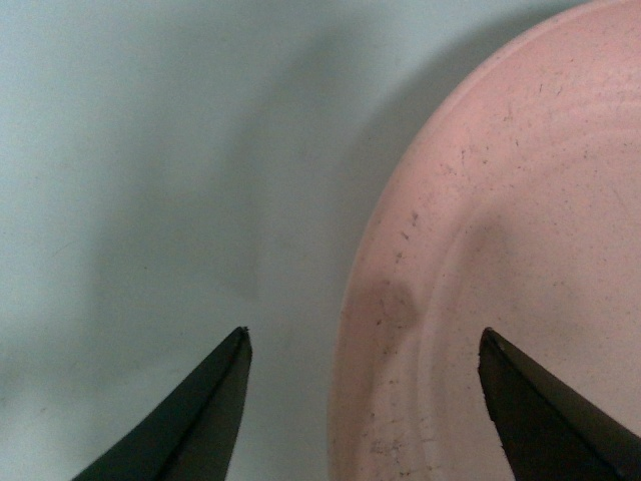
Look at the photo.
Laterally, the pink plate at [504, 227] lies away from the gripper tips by 5 cm to the right.
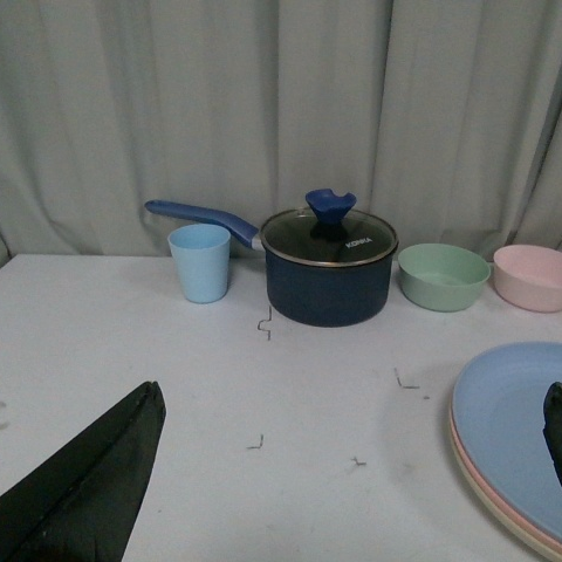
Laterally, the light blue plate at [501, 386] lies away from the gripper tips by 19 cm to the right.
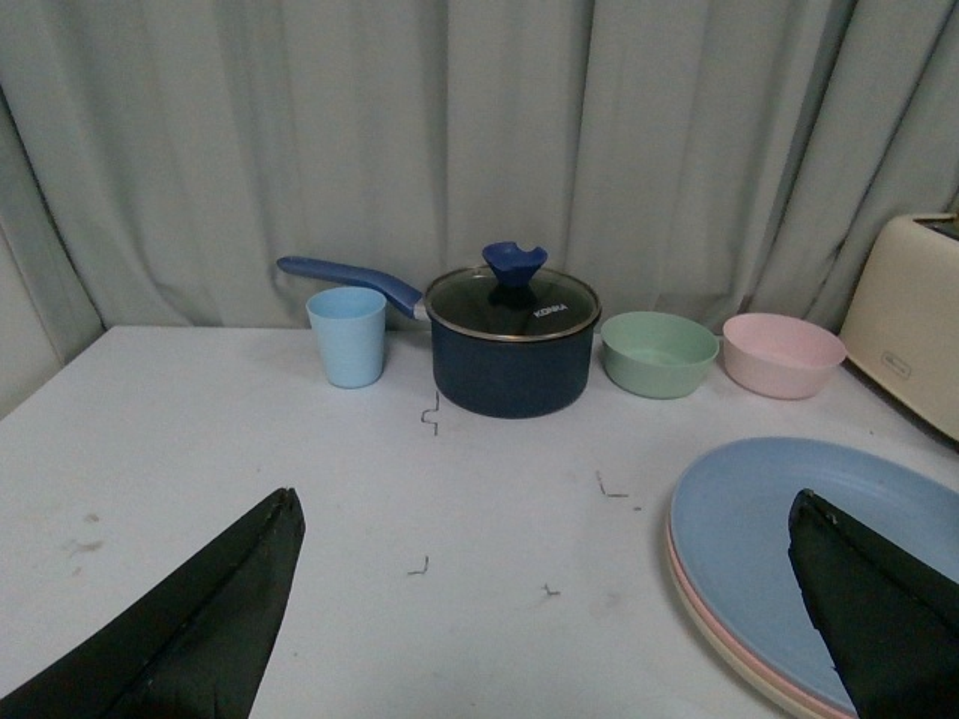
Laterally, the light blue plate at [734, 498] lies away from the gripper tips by 19 cm to the right.
